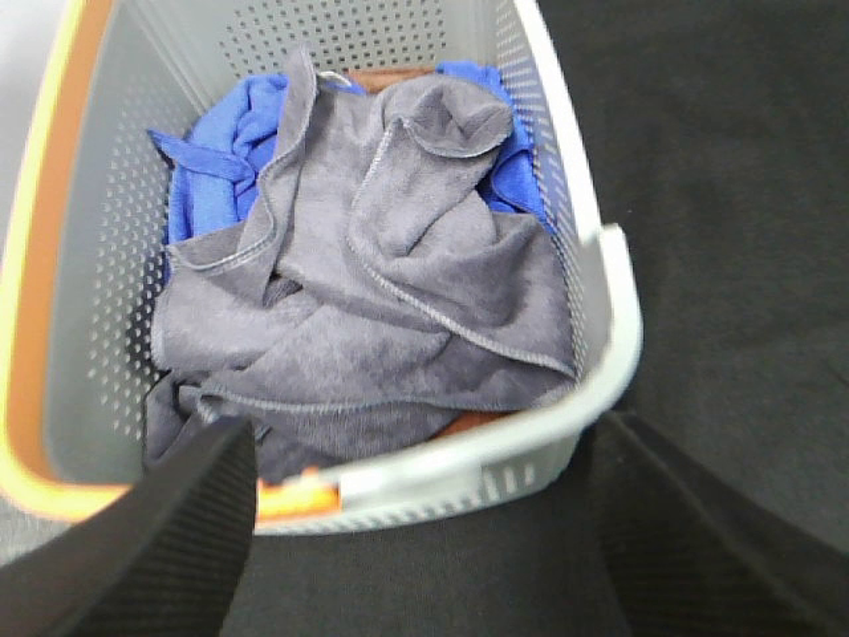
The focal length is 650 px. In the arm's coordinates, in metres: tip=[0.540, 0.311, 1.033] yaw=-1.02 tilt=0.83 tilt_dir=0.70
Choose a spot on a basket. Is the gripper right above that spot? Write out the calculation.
Basket: at (137, 65)
Going straight down, the gripper lands at: (492, 564)
Offset right in the image ≈ -0.215 m
Offset up in the image ≈ 0.296 m
Image right, in the arm's axes = (cos(yaw), sin(yaw)) = (cos(-1.02), sin(-1.02)) = (0.523, -0.852)
Image up, in the arm's axes = (-sin(yaw), cos(yaw)) = (0.852, 0.523)
Move = offset right · image right + offset up · image up = -0.215 · (0.523, -0.852) + 0.296 · (0.852, 0.523) = (0.140, 0.338) m
New position = tip + move = (0.540, 0.311) + (0.140, 0.338) = (0.680, 0.649) m
Distance to move = √(0.140² + 0.338²) = 0.366 m
Lined up (within 0.02 m)? 0.366 ≥ 0.02, so no
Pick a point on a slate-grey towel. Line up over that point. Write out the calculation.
Slate-grey towel: at (376, 305)
Going straight down, the gripper lands at: (492, 564)
Offset right in the image ≈ -0.055 m
Offset up in the image ≈ 0.128 m
Image right, in the arm's axes = (cos(yaw), sin(yaw)) = (cos(-1.02), sin(-1.02)) = (0.523, -0.852)
Image up, in the arm's axes = (-sin(yaw), cos(yaw)) = (0.852, 0.523)
Move = offset right · image right + offset up · image up = -0.055 · (0.523, -0.852) + 0.128 · (0.852, 0.523) = (0.080, 0.114) m
New position = tip + move = (0.540, 0.311) + (0.080, 0.114) = (0.620, 0.425) m
Distance to move = √(0.080² + 0.114²) = 0.139 m
Lined up before moving (within 0.02 m)? 0.139 ≥ 0.02, so no
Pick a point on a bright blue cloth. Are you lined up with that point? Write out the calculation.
Bright blue cloth: at (508, 189)
Going straight down, the gripper lands at: (492, 564)
Offset right in the image ≈ 0.023 m
Offset up in the image ≈ 0.222 m
Image right, in the arm's axes = (cos(yaw), sin(yaw)) = (cos(-1.02), sin(-1.02)) = (0.523, -0.852)
Image up, in the arm's axes = (-sin(yaw), cos(yaw)) = (0.852, 0.523)
Move = offset right · image right + offset up · image up = 0.023 · (0.523, -0.852) + 0.222 · (0.852, 0.523) = (0.201, 0.097) m
New position = tip + move = (0.540, 0.311) + (0.201, 0.097) = (0.741, 0.408) m
Distance to move = √(0.201² + 0.097²) = 0.223 m
Lined up (within 0.02 m)? 0.223 ≥ 0.02, so no
